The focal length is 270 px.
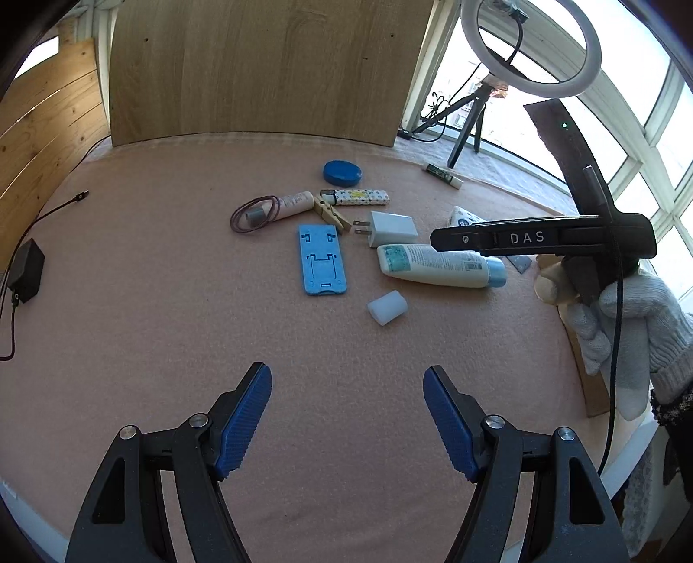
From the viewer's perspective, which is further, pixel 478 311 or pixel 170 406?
pixel 478 311

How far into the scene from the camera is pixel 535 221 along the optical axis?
12.2 cm

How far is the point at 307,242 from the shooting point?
0.244 metres

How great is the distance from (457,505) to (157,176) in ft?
1.612

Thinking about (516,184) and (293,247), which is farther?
(516,184)

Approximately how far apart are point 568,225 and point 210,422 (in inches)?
7.34

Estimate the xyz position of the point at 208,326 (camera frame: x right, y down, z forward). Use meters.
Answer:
(-0.109, 0.024, 0.188)

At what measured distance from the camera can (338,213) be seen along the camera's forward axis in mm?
269

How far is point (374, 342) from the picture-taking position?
0.212 metres

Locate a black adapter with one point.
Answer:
(26, 271)

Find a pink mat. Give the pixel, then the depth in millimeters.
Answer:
(152, 303), 185 millimeters

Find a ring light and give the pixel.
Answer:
[531,48]

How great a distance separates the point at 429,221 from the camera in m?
0.314

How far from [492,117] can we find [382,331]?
65.2 cm

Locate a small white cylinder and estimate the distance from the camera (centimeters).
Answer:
[388,306], 22.0 centimeters

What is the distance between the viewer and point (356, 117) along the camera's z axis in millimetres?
372

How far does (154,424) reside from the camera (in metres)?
0.138

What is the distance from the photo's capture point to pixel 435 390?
9.8 cm

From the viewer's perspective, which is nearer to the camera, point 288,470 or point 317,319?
point 288,470

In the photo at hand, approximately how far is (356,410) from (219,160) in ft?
1.162

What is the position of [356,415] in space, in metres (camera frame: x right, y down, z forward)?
(0.006, 0.086, 0.177)
